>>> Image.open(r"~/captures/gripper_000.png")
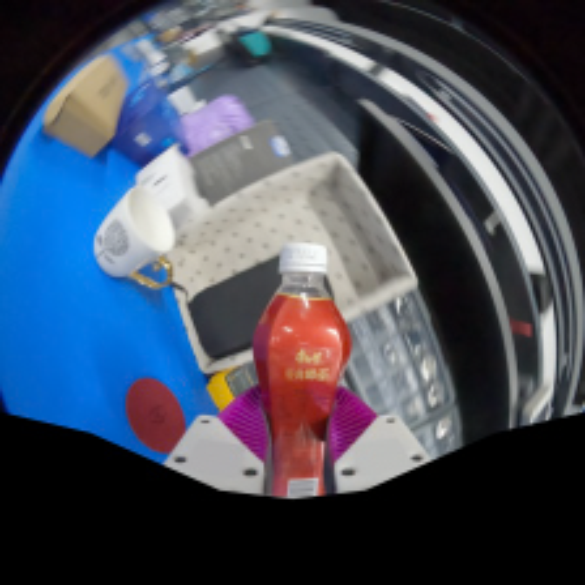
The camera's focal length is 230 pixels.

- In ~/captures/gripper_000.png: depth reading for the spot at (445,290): 38 cm.
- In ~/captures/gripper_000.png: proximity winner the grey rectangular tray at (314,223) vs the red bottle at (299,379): The red bottle.
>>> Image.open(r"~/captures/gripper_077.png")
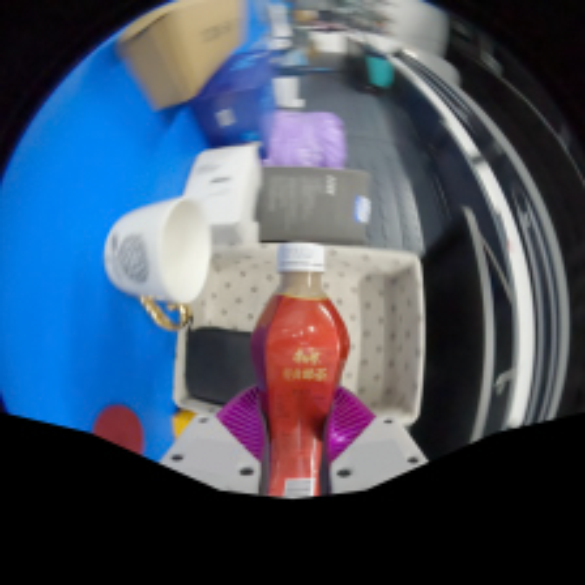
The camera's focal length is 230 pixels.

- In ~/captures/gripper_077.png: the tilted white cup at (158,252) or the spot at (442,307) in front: The tilted white cup at (158,252).
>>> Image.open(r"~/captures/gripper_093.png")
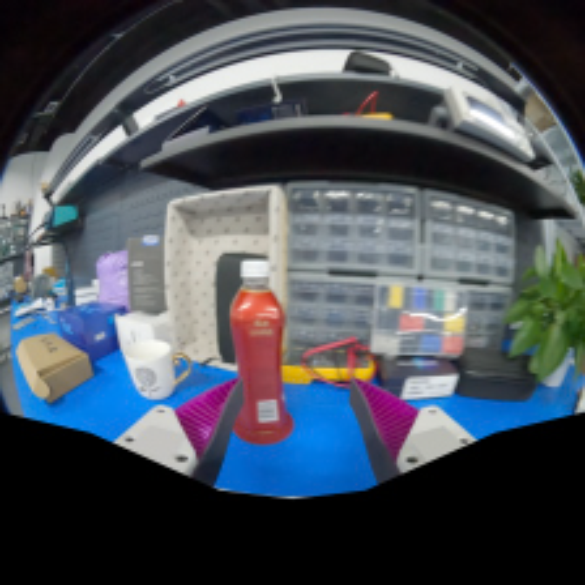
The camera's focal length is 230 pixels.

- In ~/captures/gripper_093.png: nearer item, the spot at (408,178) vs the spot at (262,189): The spot at (262,189).
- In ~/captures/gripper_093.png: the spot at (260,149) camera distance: 39 cm.
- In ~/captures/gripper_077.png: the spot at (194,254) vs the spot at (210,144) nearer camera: The spot at (194,254).
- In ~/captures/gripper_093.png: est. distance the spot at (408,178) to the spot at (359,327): 41 cm.
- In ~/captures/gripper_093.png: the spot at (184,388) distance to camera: 36 cm.
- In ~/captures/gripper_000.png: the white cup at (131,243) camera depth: 18 cm.
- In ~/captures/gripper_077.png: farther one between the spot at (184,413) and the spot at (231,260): The spot at (231,260).
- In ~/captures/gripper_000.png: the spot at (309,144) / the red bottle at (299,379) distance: 76 cm.
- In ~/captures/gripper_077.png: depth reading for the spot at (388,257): 31 cm.
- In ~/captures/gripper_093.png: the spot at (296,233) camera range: 46 cm.
